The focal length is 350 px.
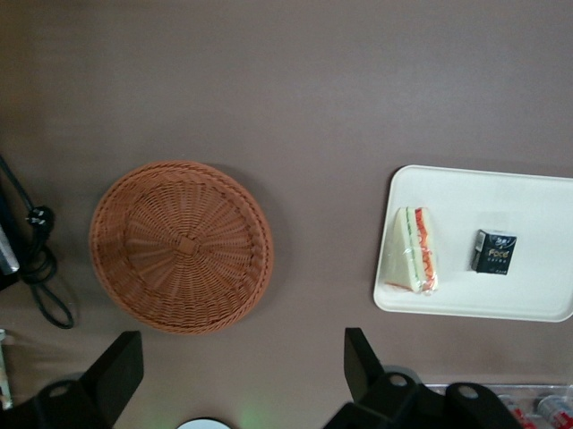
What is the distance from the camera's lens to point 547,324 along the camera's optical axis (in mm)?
648

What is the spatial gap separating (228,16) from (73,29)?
0.769 ft

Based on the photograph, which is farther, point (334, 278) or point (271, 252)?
point (334, 278)

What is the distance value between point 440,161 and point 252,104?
0.322 metres

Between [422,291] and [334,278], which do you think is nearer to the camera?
[422,291]

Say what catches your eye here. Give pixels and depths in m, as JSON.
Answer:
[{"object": "small black packet", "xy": [494, 251], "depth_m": 0.582}, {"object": "sandwich", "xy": [412, 251], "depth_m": 0.566}, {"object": "cream tray", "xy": [537, 192], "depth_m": 0.584}, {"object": "reddish-brown wicker basket", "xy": [179, 246], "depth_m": 0.589}]

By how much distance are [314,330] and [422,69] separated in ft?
1.584

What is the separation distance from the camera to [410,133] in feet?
1.838

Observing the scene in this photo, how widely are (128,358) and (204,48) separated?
1.671ft

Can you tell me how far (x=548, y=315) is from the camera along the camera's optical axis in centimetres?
64.3

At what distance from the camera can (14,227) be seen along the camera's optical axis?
58.3cm

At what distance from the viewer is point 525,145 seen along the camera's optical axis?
0.565 meters

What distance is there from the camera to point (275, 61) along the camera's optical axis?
1.744 feet

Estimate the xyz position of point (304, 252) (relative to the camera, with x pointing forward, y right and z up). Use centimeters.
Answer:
(61.1, 2.8, -5.9)

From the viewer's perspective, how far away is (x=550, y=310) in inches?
25.24

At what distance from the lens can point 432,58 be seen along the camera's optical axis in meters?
0.532

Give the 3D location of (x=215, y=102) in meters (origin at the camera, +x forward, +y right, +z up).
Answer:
(0.546, -0.116, 0.184)

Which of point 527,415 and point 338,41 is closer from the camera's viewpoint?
point 338,41
